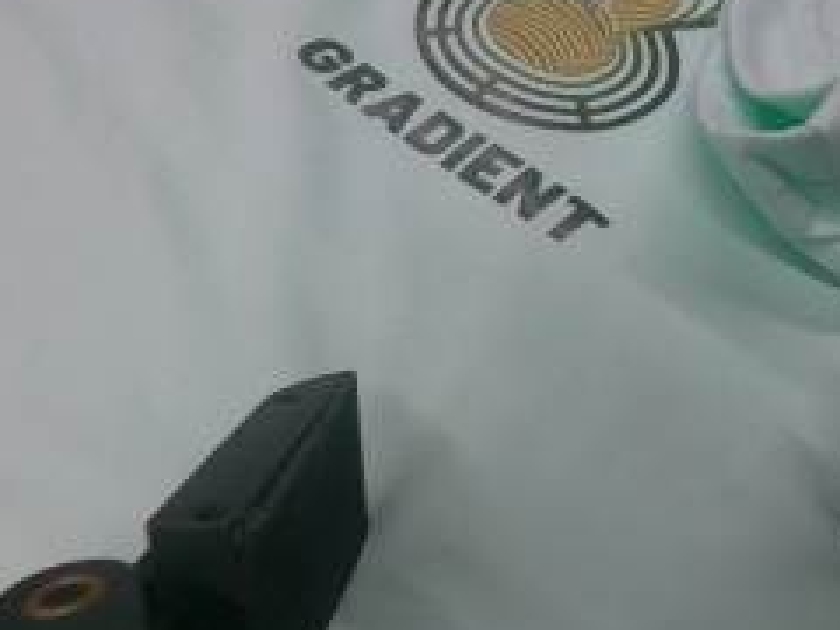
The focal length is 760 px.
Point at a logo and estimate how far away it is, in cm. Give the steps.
Position in the image: (547, 29)
Endpoints: (418, 38), (673, 38)
Size in the image = 673 − 418 = 255 px
True size ≈ 4.7 cm
Distance = focal length × true size / size in the image = 760 × 4.7 / 255 = 14.0 cm
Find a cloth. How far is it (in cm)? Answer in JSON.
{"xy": [582, 190], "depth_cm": 11.9}
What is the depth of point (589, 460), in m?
0.095
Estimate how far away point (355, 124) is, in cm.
12.8
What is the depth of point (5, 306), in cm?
11.1
